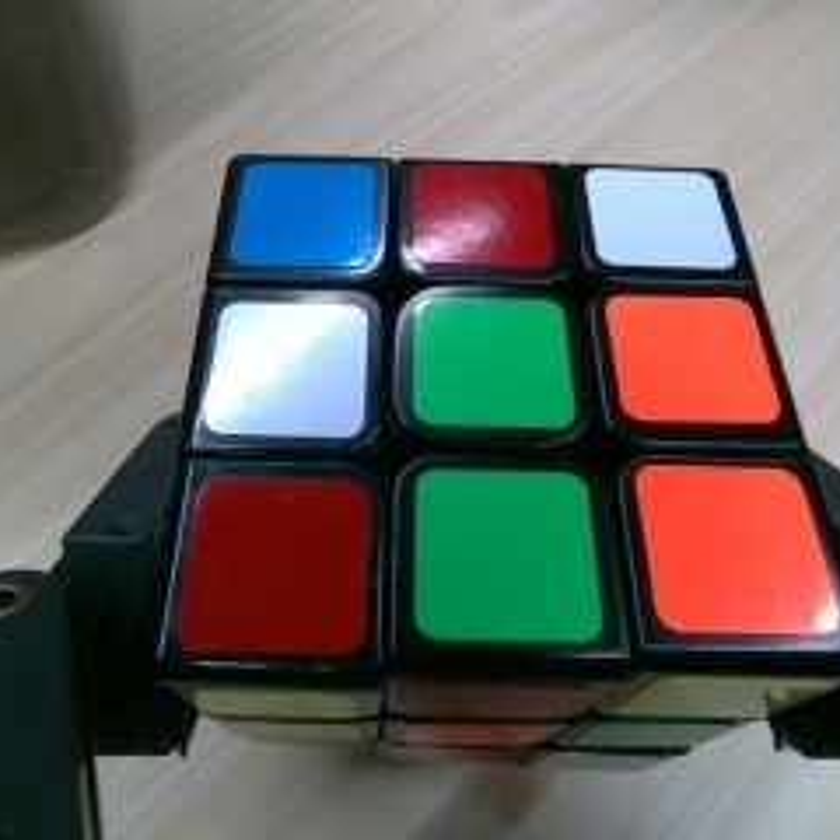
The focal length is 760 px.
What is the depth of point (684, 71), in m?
0.216
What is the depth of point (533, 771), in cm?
12.4
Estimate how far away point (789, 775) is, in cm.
12.4
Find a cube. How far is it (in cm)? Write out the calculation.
Location: (491, 411)
Endpoints: (185, 447), (810, 475)
Apparent size = √((810 - 185)² + (475 - 447)²) = 626 px
True size ≈ 5.4 cm
Depth = focal length · true size / apparent size = 760 · 5.4 / 626 = 6.6 cm
